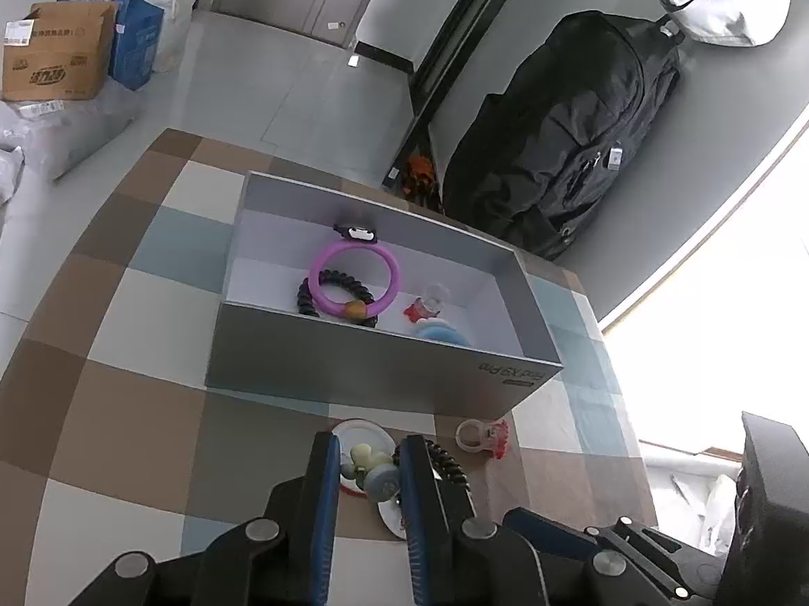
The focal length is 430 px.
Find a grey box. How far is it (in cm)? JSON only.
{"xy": [269, 348], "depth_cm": 17.7}
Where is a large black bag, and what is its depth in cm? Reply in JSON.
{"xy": [542, 151], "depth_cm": 48.0}
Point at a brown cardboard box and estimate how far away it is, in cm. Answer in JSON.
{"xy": [57, 55], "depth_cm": 59.3}
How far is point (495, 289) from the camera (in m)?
0.28
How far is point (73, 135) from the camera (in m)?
0.70
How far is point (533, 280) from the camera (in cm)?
38.4
